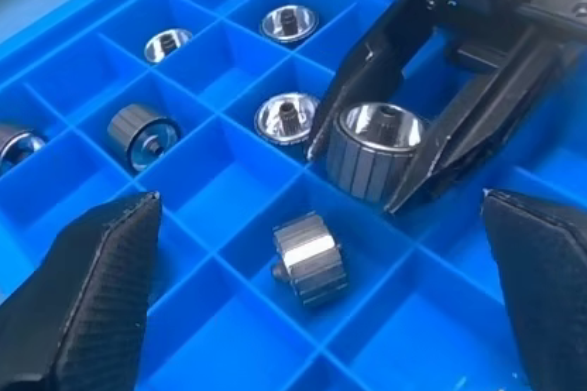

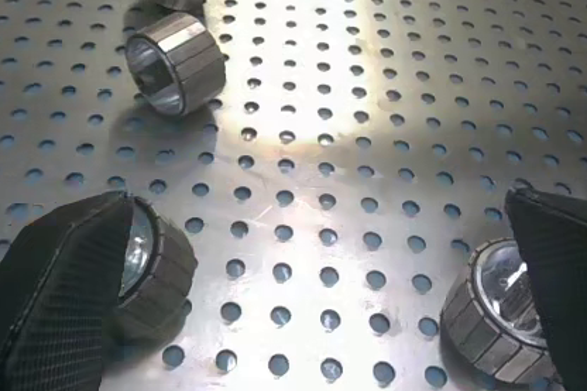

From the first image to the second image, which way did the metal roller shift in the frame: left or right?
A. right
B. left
B.
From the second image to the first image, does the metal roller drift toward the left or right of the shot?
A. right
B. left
A.
